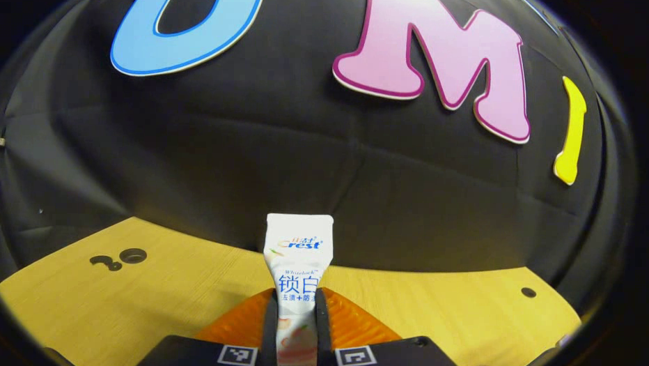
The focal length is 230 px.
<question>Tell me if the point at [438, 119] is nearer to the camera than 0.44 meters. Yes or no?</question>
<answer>Yes</answer>
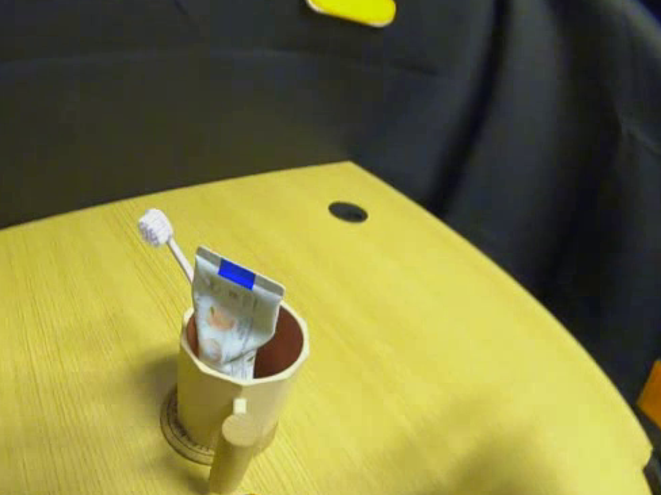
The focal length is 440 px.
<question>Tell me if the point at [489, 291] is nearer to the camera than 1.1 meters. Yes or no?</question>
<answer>Yes</answer>
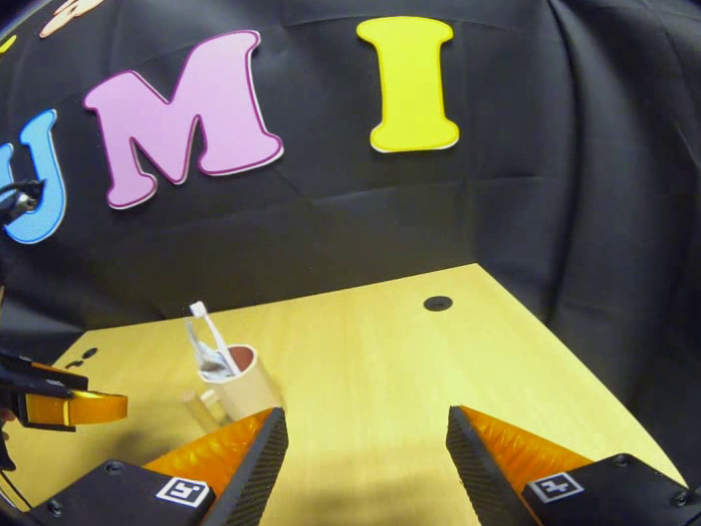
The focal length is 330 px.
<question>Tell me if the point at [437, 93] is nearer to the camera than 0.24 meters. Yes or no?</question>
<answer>No</answer>
